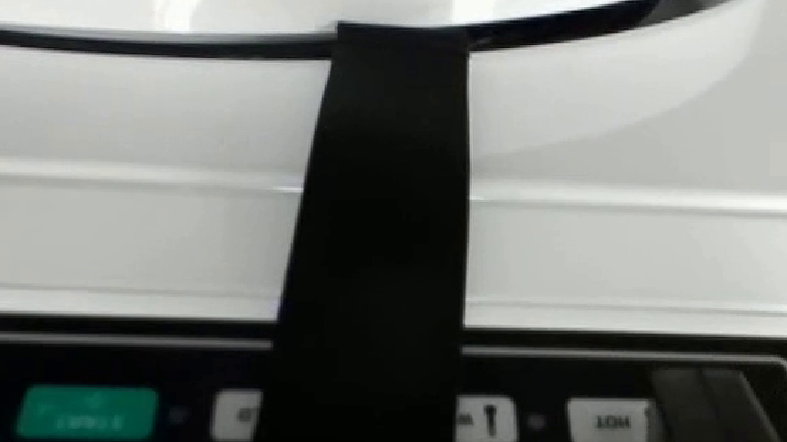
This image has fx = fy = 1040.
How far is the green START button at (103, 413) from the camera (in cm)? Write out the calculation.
Real span ≈ 2.4 cm
Edge pixels: (19, 411), (157, 415)
Apparent span = sqrt((157 - 19)^2 + (415 - 411)^2) = 138 px
Depth = focal length * real span / apparent span = 1040 * 2.4 / 138 = 18.1 cm
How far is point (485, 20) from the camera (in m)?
0.32
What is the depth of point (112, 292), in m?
0.21
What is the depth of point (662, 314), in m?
0.23
